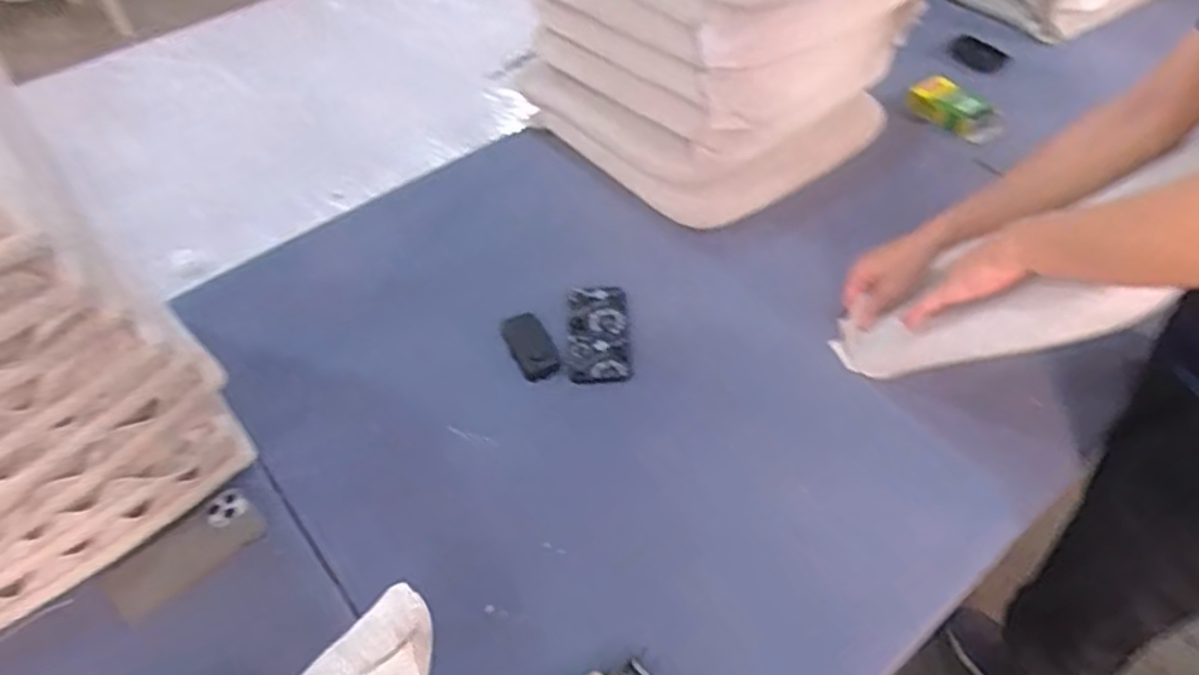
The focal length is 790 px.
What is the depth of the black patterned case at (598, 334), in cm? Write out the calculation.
Opposite edges: (598, 286), (598, 383)
Real span across the view ≈ 13.1 cm
Apparent span = 383 - 286 = 97 px
Distance from the camera = focal length · real span / apparent span = 790 · 13.1 / 97 = 106.7 cm
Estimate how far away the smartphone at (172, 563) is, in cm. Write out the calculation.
Opposite edges: (113, 604), (254, 506)
Real span across the view ≈ 18.9 cm
Apparent span = √((254 - 113)² + (604 - 506)²) = 172 px
Distance from the camera = focal length · real span / apparent span = 790 · 18.9 / 172 = 86.8 cm
